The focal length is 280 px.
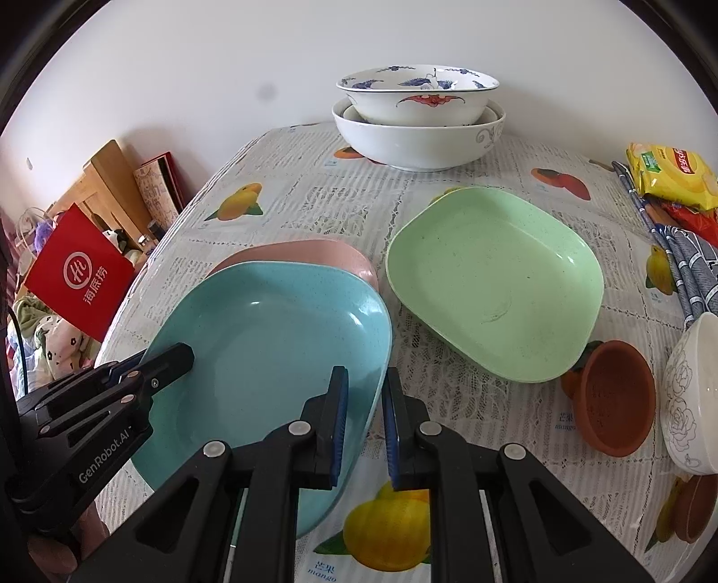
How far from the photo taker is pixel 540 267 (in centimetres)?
18.7

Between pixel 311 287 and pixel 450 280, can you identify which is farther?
pixel 450 280

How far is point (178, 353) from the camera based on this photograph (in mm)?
136

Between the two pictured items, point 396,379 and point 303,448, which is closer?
point 303,448

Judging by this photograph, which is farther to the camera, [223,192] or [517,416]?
[223,192]

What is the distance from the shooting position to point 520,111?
28.7 centimetres

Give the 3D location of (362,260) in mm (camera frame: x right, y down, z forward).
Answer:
(-1, -29, 175)

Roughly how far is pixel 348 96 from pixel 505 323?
0.258m

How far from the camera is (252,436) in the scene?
128 millimetres

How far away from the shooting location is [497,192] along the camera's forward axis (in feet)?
0.646

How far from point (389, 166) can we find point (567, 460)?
319 mm

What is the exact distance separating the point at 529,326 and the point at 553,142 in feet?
1.155

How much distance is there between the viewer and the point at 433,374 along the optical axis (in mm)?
159

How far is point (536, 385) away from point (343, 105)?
33.8 centimetres

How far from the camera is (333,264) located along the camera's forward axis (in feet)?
0.589

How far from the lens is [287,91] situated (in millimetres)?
349

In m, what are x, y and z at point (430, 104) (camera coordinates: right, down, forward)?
(0.058, -0.177, 0.191)

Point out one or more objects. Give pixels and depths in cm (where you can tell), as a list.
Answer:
- green plate (494,283): 18.5 cm
- checked cloth (691,269)
- red bag (81,278)
- terracotta bowl (615,399)
- white flower-print bowl (691,395)
- pink plate (314,254): 18.5 cm
